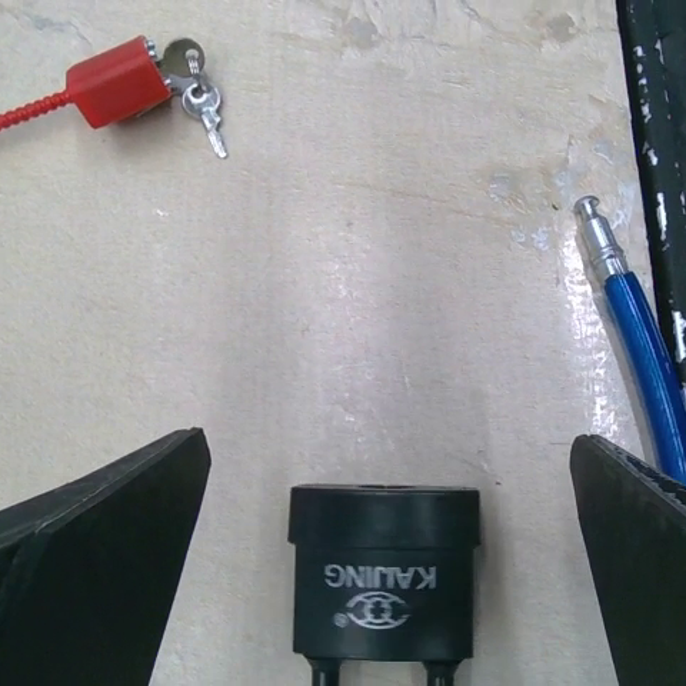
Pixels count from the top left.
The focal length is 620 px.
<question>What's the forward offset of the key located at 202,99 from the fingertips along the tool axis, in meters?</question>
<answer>Roughly 0.149 m.</answer>
